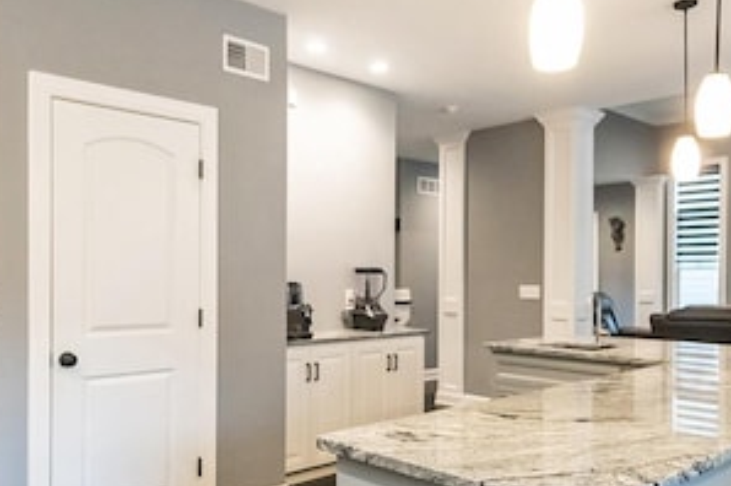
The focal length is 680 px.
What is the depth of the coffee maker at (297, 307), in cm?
443.0
